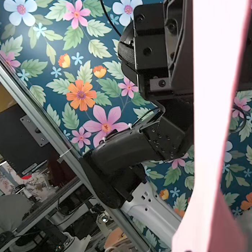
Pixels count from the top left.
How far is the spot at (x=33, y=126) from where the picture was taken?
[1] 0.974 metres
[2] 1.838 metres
[1]
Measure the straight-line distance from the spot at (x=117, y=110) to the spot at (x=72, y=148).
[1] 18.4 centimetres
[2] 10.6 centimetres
[1]
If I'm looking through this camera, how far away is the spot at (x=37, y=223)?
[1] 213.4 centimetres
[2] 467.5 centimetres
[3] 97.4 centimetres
[3]
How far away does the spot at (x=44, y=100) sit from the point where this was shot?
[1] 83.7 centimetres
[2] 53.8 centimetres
[1]
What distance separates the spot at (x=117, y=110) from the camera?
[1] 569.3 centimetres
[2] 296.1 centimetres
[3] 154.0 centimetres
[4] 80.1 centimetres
[4]
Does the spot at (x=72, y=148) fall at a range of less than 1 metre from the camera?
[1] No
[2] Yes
[2]
